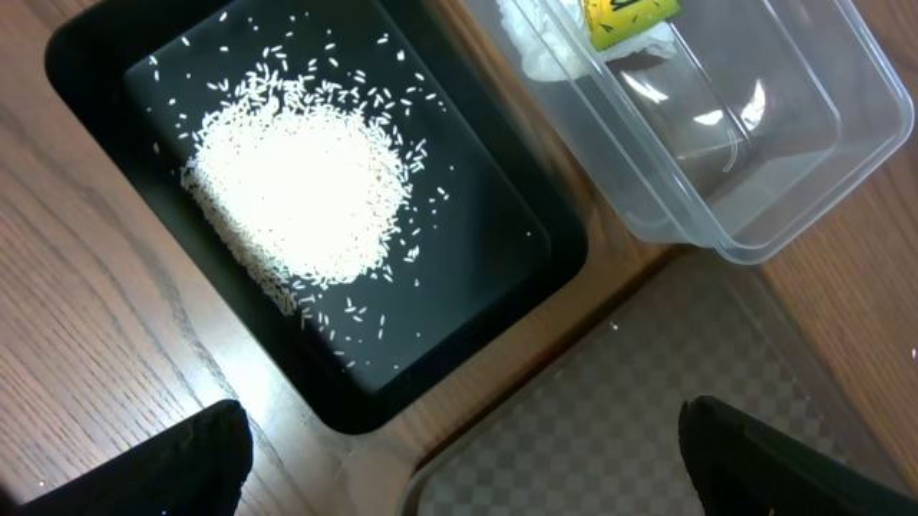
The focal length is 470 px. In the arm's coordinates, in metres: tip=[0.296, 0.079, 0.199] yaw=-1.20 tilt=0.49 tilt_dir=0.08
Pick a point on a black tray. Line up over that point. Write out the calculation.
Black tray: at (505, 245)
Where the gripper would land: (412, 314)
Offset right in the picture ≈ 0.060 m
Offset up in the picture ≈ 0.044 m
Picture right, in the arm's axes = (cos(yaw), sin(yaw)) = (cos(-1.20), sin(-1.20)) = (0.362, -0.932)
Picture up, in the arm's axes = (-sin(yaw), cos(yaw)) = (0.932, 0.362)
Move = offset right · picture right + offset up · picture up = 0.060 · (0.362, -0.932) + 0.044 · (0.932, 0.362) = (0.063, -0.040) m
New position = tip + move = (0.296, 0.079) + (0.063, -0.040) = (0.359, 0.039) m
Length of the move = √(0.063² + (-0.040)²) = 0.075 m
Lined up before the move (within 0.02 m)? 0.075 ≥ 0.02, so no
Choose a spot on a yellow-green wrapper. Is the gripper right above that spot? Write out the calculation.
Yellow-green wrapper: at (636, 20)
Where the gripper would land: (412, 314)
Offset right in the picture ≈ 0.128 m
Offset up in the picture ≈ 0.178 m
Picture right, in the arm's axes = (cos(yaw), sin(yaw)) = (cos(-1.20), sin(-1.20)) = (0.362, -0.932)
Picture up, in the arm's axes = (-sin(yaw), cos(yaw)) = (0.932, 0.362)
Move = offset right · picture right + offset up · picture up = 0.128 · (0.362, -0.932) + 0.178 · (0.932, 0.362) = (0.212, -0.055) m
New position = tip + move = (0.296, 0.079) + (0.212, -0.055) = (0.508, 0.024) m
Length of the move = √(0.212² + (-0.055)²) = 0.219 m
Lined up (within 0.02 m)? 0.219 ≥ 0.02, so no
